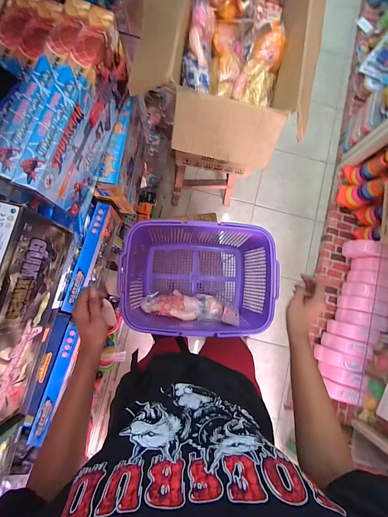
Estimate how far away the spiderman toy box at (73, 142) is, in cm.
61.4
